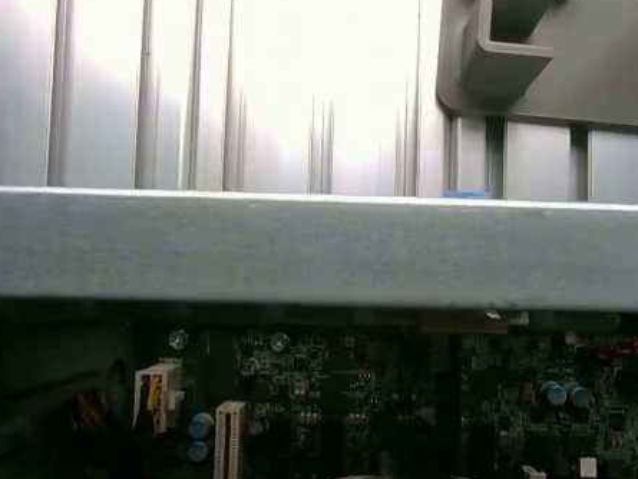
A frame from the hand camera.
[request] Say the depth of the spot at [304, 468].
[reply] 22.8 centimeters from the camera.
[request] What's the distance from my viewpoint to the spot at [413, 471]?
[reply] Looks like 22.4 centimeters.
[request] How far off is the motherboard at pixel [485, 396] from whoever took this picture?
[reply] 22.6 centimeters.
[request] Check the photo: how much farther is the spot at [600, 382] than the spot at [83, 386]?
[reply] Approximately 2.9 centimeters.
[request] The case wall at pixel [343, 244] is how far from the motherboard at pixel [485, 396]?
[reply] 16.8 centimeters or so.
